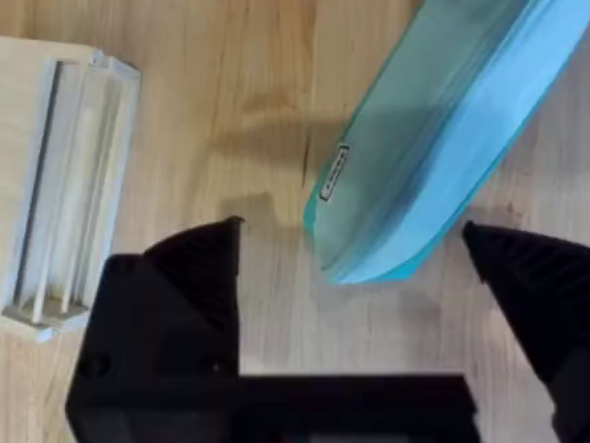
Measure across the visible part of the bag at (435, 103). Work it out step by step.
Actual size: about 7.7 cm
Opposite edges: (381, 70), (507, 148)
Apparent size = sqrt((507 - 381)^2 + (148 - 70)^2) = 148 px
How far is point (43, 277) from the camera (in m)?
0.313
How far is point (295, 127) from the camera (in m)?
0.323
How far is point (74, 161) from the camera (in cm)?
32.9
